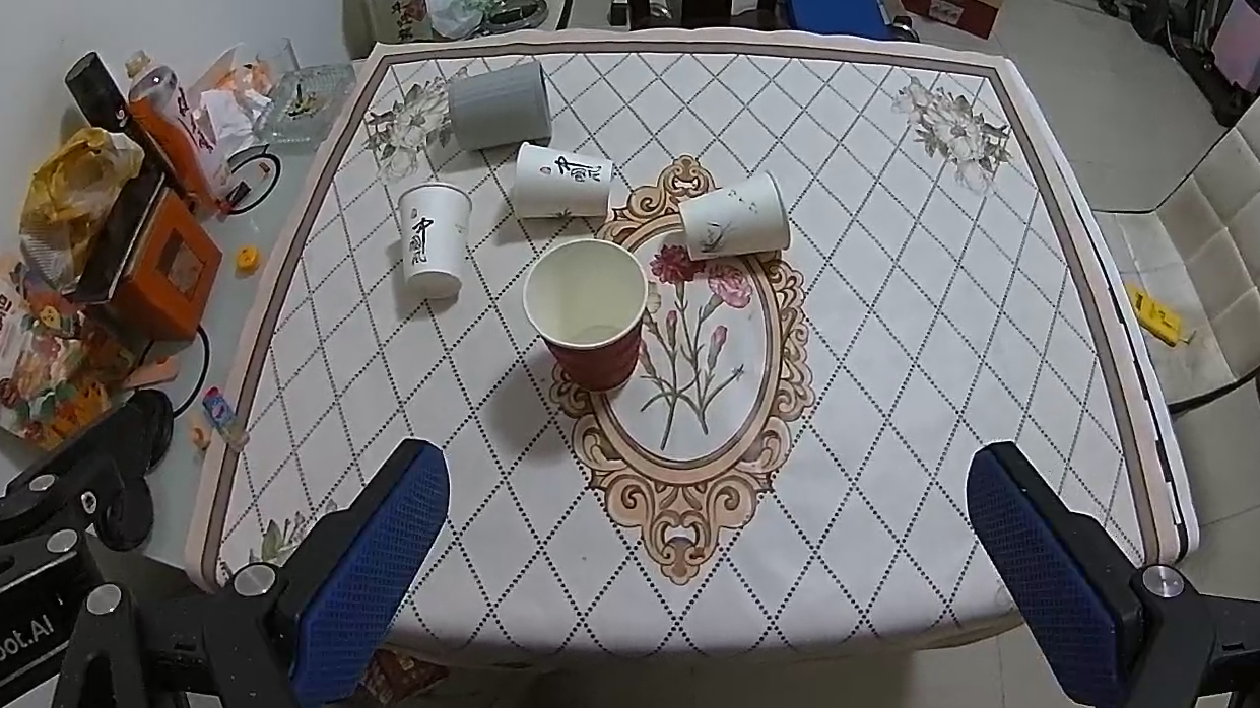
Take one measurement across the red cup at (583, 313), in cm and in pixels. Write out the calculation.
Real size ≈ 8.6 cm
Edge pixels: (524, 306), (640, 320)
Size in pixels = sqrt((640 - 524)^2 + (320 - 306)^2) = 117 px
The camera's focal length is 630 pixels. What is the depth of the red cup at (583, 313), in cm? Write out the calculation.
Distance = focal length * real size / size in pixels = 630 * 8.6 / 117 = 46.3 cm
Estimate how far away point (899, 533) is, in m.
0.451
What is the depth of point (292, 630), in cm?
6.1
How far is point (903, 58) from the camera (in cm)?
80.4
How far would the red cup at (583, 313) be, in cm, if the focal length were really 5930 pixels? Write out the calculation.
Distance = focal length * real size / size in pixels = 5930 * 8.6 / 117 = 435.9 cm
